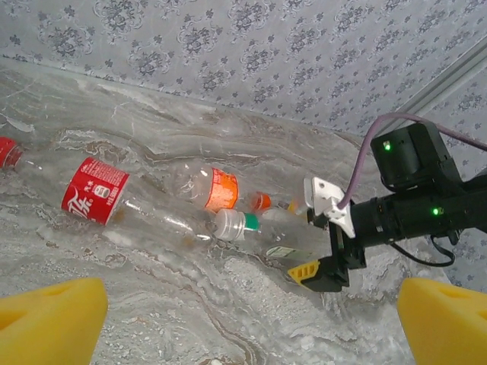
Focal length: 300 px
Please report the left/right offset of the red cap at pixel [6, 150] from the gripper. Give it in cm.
23.6 left
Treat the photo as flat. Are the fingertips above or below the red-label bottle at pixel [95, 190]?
below
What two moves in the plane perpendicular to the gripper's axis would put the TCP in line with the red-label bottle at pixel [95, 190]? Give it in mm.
154 left, 62 down
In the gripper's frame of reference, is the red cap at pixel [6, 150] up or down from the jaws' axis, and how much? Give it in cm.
2.3 down
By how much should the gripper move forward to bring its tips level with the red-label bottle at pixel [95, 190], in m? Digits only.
0.191
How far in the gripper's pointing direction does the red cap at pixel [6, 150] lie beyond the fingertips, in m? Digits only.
0.199
